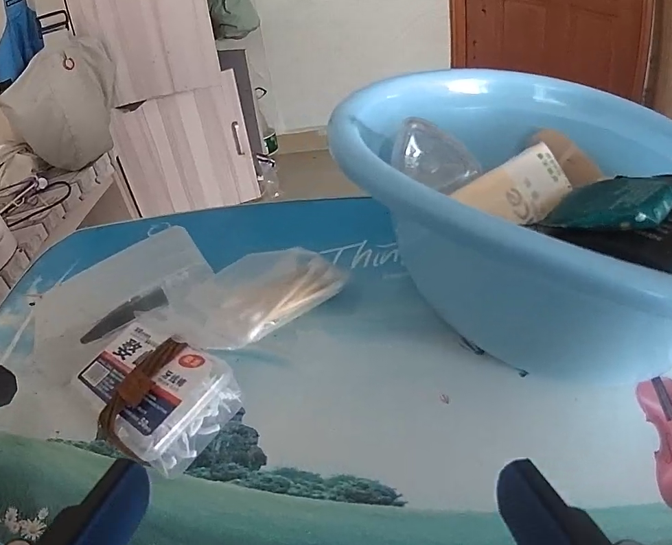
**From this vantage point, how far off is point 584,140?
A. 36 cm
B. 25 cm**
B.

**From where the camera is, is point 204,110 the more distant one compared to point 416,360?
A. Yes
B. No**
A.

**Point 431,524 is less than 22 cm from camera, true?
A. No
B. Yes**
B.

